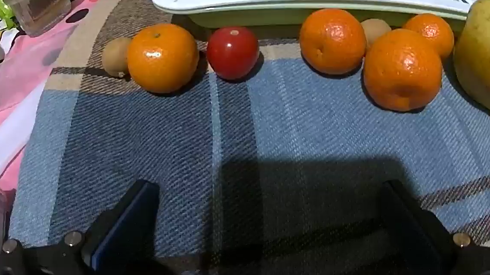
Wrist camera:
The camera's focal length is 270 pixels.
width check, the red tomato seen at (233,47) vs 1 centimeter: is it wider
yes
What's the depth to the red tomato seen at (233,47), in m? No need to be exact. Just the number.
0.13
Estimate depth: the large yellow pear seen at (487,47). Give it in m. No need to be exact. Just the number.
0.11
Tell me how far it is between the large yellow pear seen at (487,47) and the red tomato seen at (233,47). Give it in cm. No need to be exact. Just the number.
14
